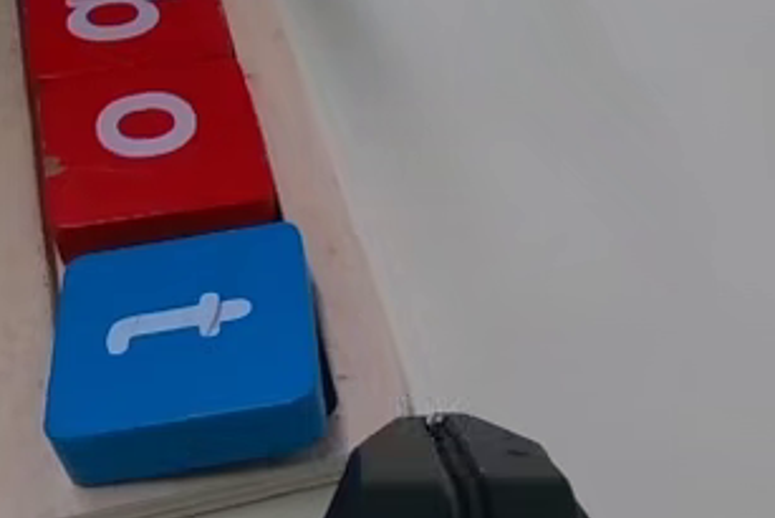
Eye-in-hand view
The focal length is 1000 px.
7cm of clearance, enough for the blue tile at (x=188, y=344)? yep
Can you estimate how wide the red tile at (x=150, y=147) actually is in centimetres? 3.1cm
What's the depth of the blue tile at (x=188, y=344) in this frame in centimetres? 12.4cm
